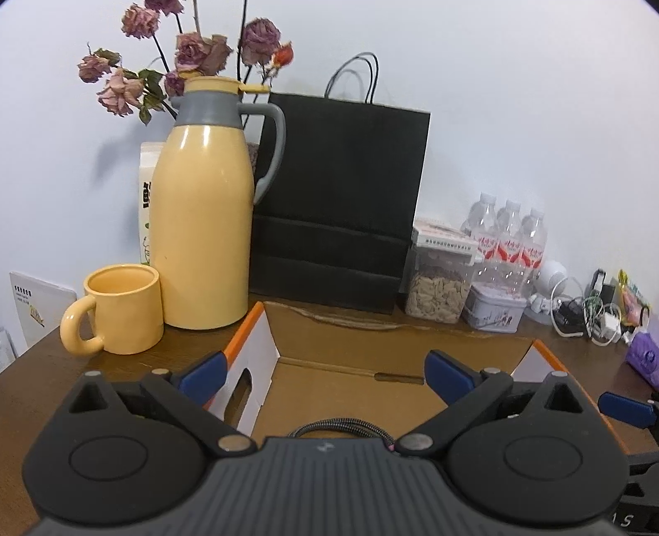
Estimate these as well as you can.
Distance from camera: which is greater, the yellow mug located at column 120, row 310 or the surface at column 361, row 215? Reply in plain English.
The surface at column 361, row 215 is further.
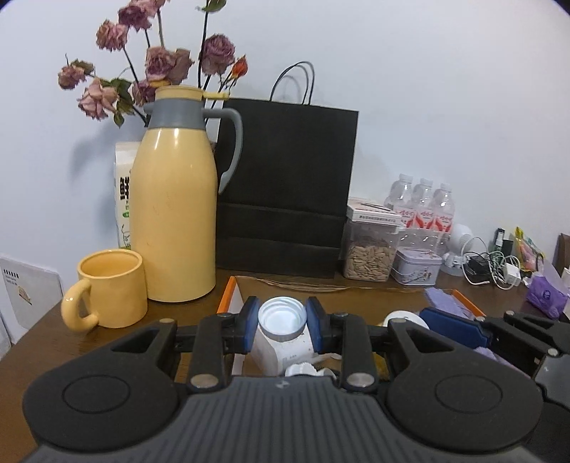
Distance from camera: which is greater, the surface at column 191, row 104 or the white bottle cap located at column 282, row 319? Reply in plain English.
The surface at column 191, row 104 is further.
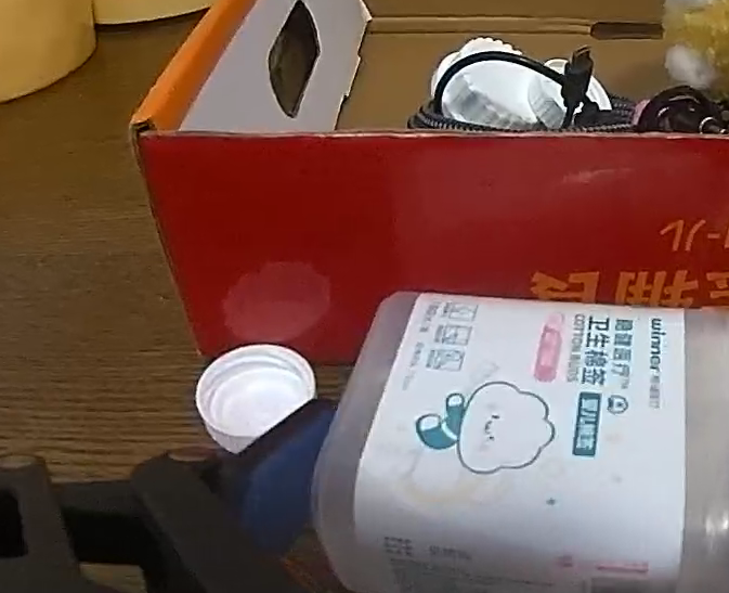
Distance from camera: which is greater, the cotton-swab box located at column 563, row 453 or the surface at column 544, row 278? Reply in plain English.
The surface at column 544, row 278 is further.
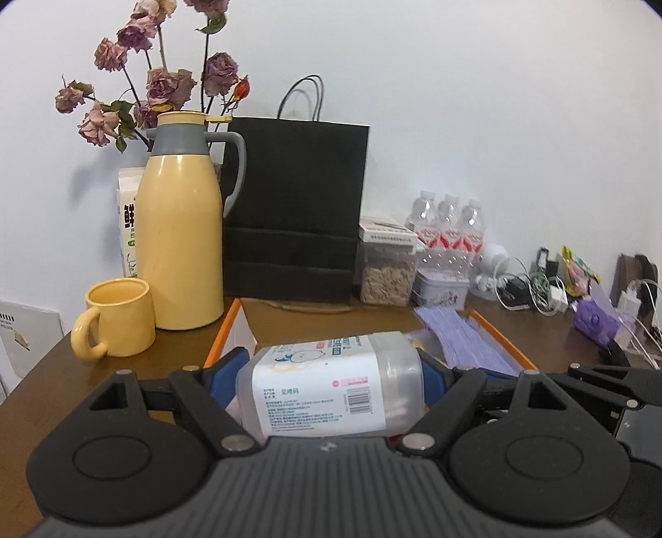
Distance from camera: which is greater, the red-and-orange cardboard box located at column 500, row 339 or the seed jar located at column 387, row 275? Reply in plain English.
The seed jar is further.
